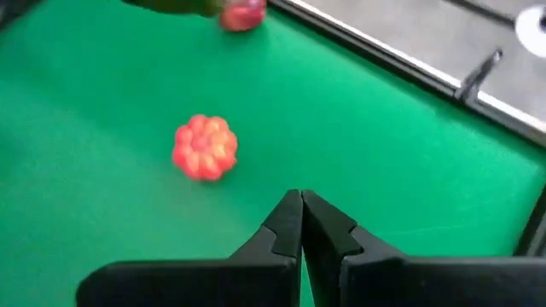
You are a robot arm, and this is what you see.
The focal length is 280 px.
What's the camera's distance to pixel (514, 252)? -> 33 cm
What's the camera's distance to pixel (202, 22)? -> 48 cm
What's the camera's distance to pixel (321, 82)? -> 43 cm
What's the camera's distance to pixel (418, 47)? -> 147 cm
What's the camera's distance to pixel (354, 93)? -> 42 cm
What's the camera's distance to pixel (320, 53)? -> 44 cm
